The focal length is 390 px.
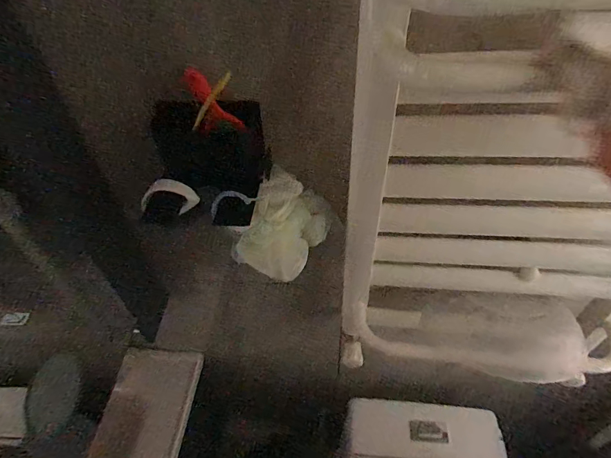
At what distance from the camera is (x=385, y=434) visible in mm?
966

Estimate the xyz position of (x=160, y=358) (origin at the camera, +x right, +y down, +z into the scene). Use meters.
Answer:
(-0.337, 0.298, 0.877)

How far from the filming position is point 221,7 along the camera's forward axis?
1.298ft

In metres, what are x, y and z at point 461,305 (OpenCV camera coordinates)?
(0.238, 0.117, 0.608)

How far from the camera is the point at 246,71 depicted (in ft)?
1.501

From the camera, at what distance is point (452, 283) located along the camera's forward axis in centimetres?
60.4

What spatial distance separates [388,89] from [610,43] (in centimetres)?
16.9

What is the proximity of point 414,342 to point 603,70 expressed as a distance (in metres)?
0.455

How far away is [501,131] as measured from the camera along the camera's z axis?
0.620 metres

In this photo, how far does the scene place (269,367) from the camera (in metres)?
0.985

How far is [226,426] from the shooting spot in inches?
37.13

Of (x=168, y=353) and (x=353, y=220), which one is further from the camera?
(x=168, y=353)

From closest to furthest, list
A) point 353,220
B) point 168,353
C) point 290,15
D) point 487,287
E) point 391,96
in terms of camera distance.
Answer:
point 391,96 → point 290,15 → point 353,220 → point 487,287 → point 168,353

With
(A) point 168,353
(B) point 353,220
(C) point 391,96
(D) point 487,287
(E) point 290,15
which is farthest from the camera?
(A) point 168,353

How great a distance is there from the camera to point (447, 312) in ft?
2.016

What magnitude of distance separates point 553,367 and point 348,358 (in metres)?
0.329

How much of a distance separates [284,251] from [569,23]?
36.7 centimetres

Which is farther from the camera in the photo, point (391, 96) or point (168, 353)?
point (168, 353)

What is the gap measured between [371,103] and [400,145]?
273 mm

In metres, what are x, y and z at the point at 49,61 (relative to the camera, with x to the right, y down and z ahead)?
(-0.183, -0.120, 0.267)

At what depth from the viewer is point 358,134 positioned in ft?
1.398

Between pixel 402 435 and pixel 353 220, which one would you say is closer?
pixel 353 220

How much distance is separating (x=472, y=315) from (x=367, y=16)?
0.446m
